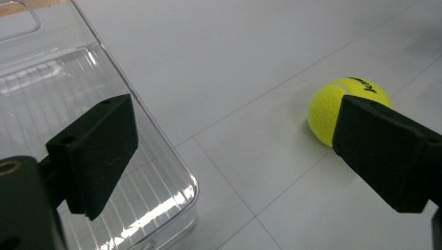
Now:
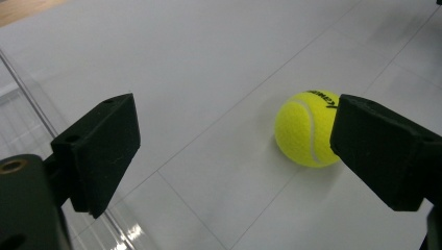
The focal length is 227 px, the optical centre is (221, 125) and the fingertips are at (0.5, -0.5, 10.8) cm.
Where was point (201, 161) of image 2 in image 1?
[234, 134]
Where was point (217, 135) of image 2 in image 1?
[251, 114]
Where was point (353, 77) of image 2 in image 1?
[384, 81]
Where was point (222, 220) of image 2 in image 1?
[251, 188]
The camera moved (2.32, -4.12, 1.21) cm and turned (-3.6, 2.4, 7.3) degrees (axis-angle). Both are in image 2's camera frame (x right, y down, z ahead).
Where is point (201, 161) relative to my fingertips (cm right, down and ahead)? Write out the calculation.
In image 1: (234, 134)
Lens distortion: small
Without the rotation = (234, 134) rotated by (3.6, -2.4, -7.3) degrees = (225, 119)
Disparity in y = 119 − 161 = -42 px
Pixels from centre = 119 − 125 = -6 px
Depth = (focal length × move down − pixels from centre × move ahead) ÷ disparity = (227 × (-4.12) − (-6) × 1.21) ÷ (-42) = (-935.24 − (-7.26)) ÷ (-42) = -927.98 ÷ (-42) = 22.1 cm
Right of the camera = (x − centre x) × depth ÷ focal length = (201 − 221) × 22.1 ÷ 227 = -1.9 cm
Down from the camera = (y − centre y) × depth ÷ focal length = (161 − 125) × 22.1 ÷ 227 = 3.5 cm
From the fingertips = (right, down, depth) − fingertips = (-1.9, 3.5, 22.1) − (0.5, -0.5, 10.8) = (-2.4, 4.0, 11.3) cm
Would closing now pinch that exact spot? no
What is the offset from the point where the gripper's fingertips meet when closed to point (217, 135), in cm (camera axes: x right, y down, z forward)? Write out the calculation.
In image 1: (251, 114)
Lens distortion: small
Without the rotation = (251, 114) rotated by (3.6, -2.4, -7.3) degrees = (239, 97)
Disparity in y = 97 − 135 = -38 px
Pixels from centre = 97 − 125 = -28 px
Depth = (focal length × move down − pixels from centre × move ahead) ÷ disparity = (227 × (-4.12) − (-28) × 1.21) ÷ (-38) = (-935.24 − (-33.88)) ÷ (-38) = -901.36 ÷ (-38) = 23.7 cm
Right of the camera = (x − centre x) × depth ÷ focal length = (217 − 221) × 23.7 ÷ 227 = -0.4 cm
Down from the camera = (y − centre y) × depth ÷ focal length = (135 − 125) × 23.7 ÷ 227 = 1.0 cm
From the fingertips = (right, down, depth) − fingertips = (-0.4, 1.0, 23.7) − (0.5, -0.5, 10.8) = (-0.9, 1.5, 12.9) cm
Would closing now pinch that exact spot? no
